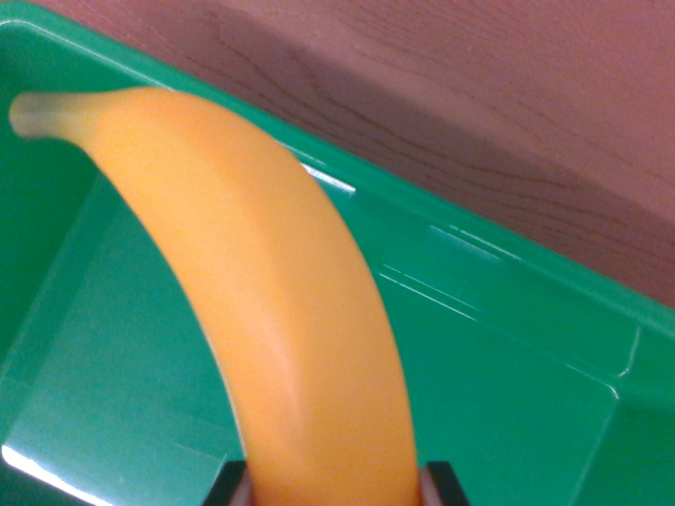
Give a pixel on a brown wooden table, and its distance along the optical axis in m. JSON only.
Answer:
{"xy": [476, 96], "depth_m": 0.406}

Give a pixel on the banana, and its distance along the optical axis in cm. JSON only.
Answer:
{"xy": [280, 306], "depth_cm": 12.0}

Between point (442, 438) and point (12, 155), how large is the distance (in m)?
0.281

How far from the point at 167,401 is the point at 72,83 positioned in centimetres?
19.8

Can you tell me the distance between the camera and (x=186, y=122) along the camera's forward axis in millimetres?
133

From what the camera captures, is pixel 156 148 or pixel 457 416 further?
pixel 457 416

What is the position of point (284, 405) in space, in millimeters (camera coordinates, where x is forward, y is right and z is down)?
(119, -11, 27)

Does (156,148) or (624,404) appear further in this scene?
(624,404)

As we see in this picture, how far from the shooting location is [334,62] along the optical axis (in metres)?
0.403

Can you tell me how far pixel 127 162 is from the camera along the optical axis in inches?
5.22

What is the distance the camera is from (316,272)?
0.411 feet

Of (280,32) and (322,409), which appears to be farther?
(280,32)

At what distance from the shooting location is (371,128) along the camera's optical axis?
15.85 inches

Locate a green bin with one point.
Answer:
(506, 316)

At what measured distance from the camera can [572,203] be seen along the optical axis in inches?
15.99

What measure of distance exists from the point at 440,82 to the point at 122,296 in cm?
23.4

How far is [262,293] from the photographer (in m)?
0.121

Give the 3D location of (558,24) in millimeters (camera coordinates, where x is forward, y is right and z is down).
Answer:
(410, 136, -148)

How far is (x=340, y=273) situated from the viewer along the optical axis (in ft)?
0.421

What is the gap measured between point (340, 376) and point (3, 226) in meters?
0.270
